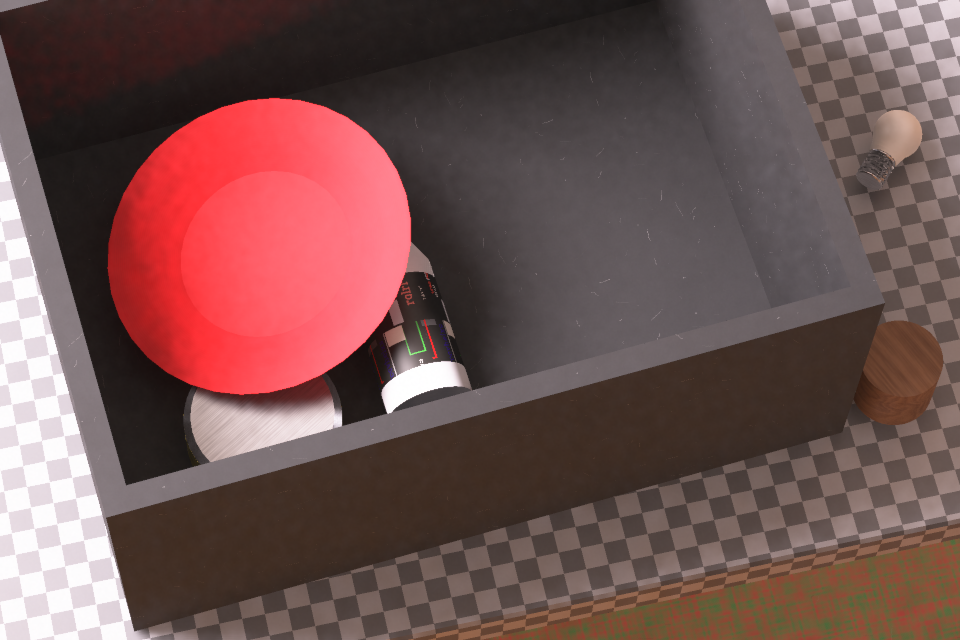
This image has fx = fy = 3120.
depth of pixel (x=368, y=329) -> 166 centimetres
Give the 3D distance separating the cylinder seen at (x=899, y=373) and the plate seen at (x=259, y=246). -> 35 centimetres
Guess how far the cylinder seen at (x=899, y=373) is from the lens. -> 169 centimetres
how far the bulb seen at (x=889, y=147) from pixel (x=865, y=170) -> 2 centimetres
